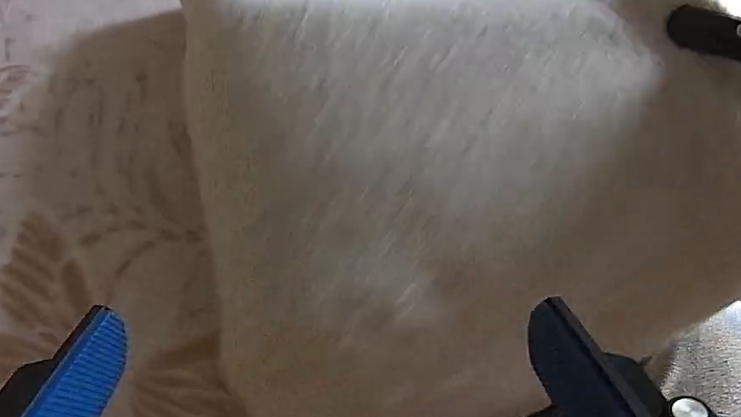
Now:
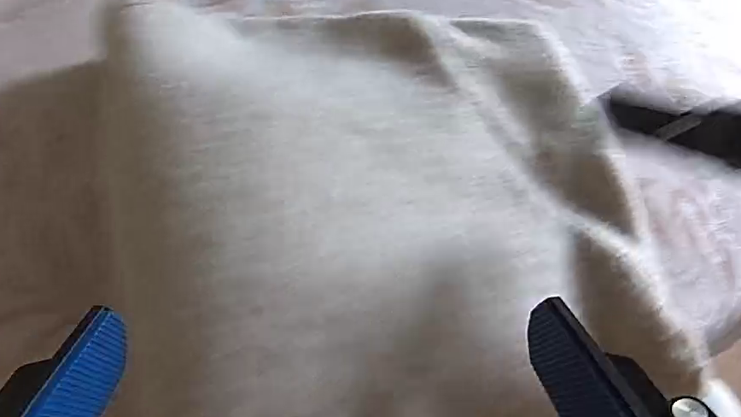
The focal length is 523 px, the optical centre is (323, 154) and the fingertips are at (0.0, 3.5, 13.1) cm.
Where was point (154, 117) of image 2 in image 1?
[239, 56]
